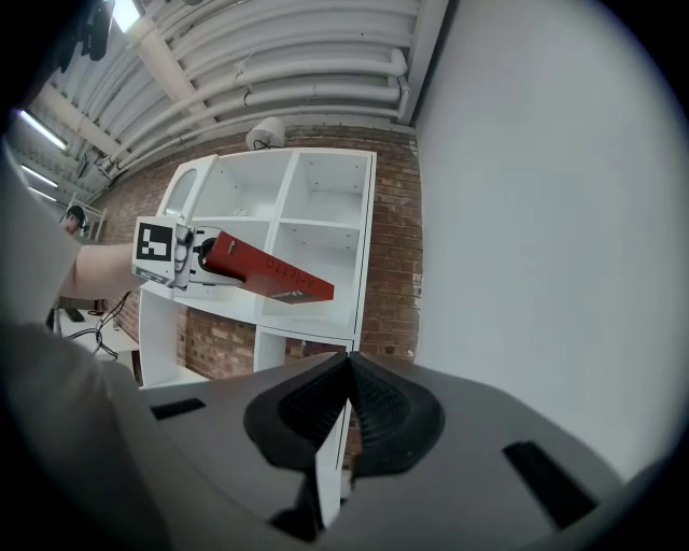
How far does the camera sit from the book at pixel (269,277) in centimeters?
About 25.9 centimeters from the camera.

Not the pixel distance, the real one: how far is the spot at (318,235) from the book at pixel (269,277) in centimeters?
Roughly 33.9 centimeters.

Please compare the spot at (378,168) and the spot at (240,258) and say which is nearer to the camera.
Closer: the spot at (240,258)

